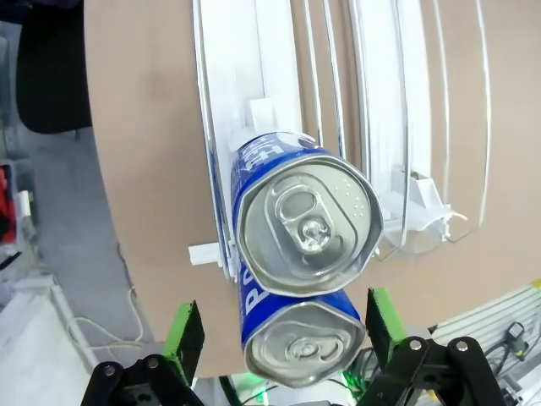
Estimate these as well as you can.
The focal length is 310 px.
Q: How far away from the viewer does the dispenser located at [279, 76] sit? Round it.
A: It's roughly 21 centimetres from the lens.
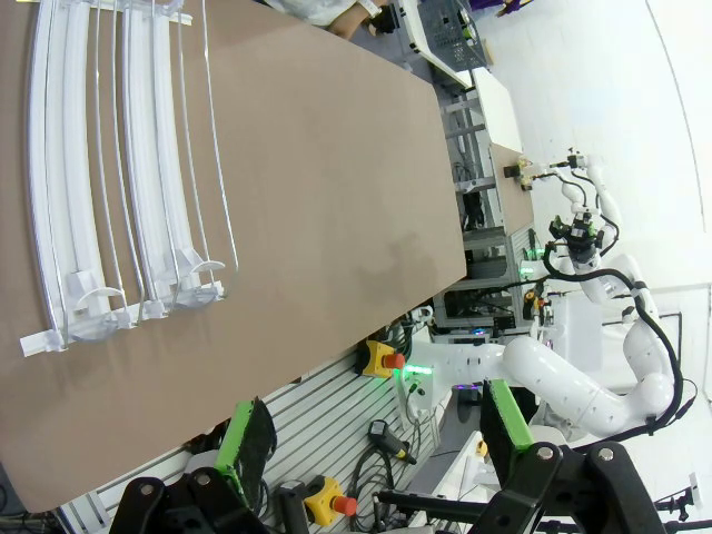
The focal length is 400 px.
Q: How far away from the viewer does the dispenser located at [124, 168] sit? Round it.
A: It's roughly 37 centimetres from the lens.
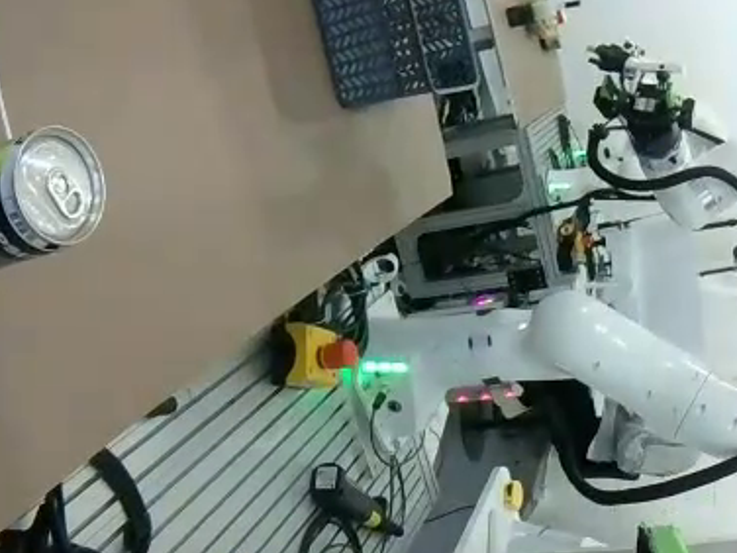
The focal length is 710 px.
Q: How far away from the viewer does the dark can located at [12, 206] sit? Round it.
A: It's roughly 28 centimetres from the lens.
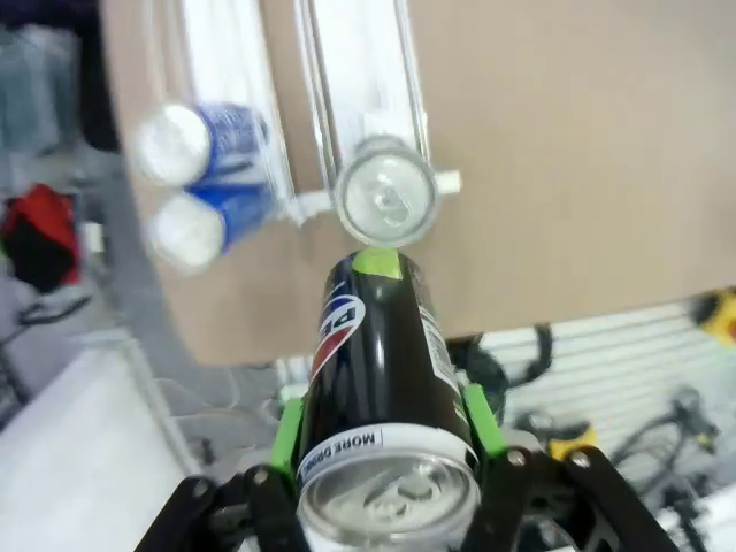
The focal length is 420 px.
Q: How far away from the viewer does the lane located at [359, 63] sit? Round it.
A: It's roughly 31 centimetres from the lens.
